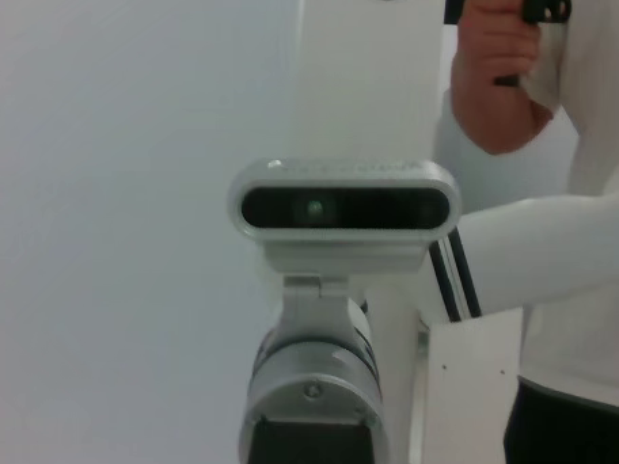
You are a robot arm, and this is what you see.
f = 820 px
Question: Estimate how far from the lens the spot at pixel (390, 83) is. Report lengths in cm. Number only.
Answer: 168.5

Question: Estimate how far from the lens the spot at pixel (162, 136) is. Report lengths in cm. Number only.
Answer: 73.6

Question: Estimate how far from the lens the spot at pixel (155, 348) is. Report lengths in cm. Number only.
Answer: 73.9

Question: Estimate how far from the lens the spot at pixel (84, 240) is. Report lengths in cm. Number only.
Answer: 73.2

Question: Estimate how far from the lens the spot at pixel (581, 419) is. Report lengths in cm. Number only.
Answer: 88.0

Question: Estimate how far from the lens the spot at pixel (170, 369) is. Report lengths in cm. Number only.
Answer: 74.1

